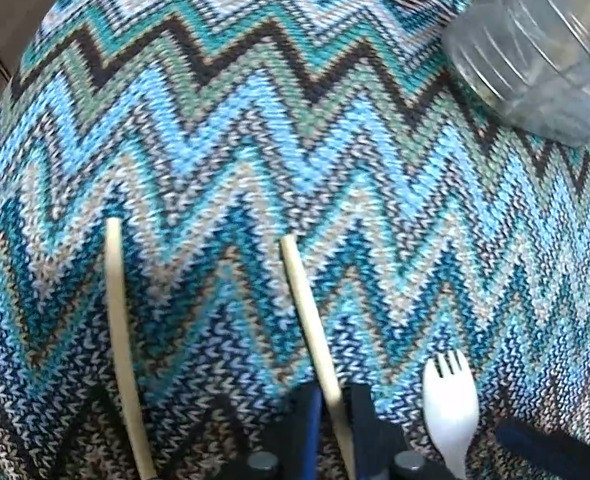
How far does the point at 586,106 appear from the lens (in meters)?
0.124

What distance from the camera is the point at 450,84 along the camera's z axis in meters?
0.158

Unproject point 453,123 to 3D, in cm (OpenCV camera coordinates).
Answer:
(7.4, -6.0, 15.2)

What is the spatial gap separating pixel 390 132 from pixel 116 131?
0.362ft

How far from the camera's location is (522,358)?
136 millimetres

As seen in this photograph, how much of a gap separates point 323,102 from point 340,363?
0.340ft

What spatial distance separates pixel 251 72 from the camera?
0.436 ft

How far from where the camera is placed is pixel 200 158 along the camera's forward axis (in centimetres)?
12.1

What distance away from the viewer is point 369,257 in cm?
12.8

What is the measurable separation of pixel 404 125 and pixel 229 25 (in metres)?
0.092

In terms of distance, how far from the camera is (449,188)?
0.468 ft

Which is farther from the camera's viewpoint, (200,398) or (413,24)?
(413,24)

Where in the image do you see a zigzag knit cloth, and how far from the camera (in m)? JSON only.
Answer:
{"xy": [240, 135], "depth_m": 0.126}

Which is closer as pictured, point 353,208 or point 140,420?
point 140,420

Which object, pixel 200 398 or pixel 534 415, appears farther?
pixel 534 415

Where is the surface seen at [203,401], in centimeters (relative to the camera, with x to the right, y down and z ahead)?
(-3.2, 5.3, 10.5)

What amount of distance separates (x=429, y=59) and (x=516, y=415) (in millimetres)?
189

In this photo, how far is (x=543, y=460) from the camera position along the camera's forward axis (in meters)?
0.087
